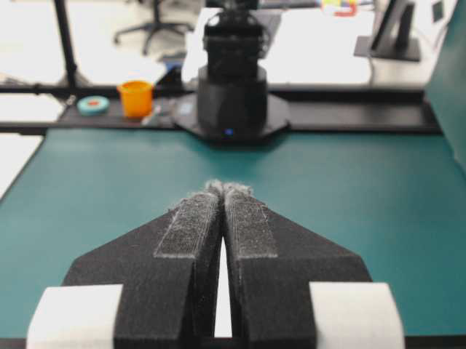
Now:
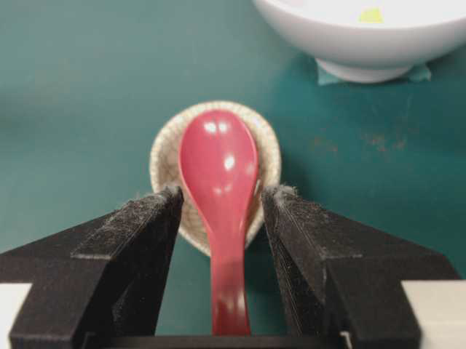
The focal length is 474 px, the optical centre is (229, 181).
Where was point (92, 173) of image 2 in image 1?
out of view
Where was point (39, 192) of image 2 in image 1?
out of view
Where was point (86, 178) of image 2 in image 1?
out of view
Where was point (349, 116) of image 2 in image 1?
out of view
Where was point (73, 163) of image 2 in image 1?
out of view
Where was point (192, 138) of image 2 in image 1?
out of view
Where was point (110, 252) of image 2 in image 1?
on the gripper
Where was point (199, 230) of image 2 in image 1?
out of view
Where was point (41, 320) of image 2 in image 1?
on the gripper
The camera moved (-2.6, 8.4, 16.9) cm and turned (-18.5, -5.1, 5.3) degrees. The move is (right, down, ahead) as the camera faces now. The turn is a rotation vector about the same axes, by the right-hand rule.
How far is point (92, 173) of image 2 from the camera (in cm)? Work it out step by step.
Same point in image 1: out of view, so can't triangulate
Estimated depth ≈ 25.8 cm
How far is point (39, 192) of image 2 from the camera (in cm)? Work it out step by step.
Same point in image 1: out of view, so can't triangulate
Estimated depth ≈ 25.2 cm
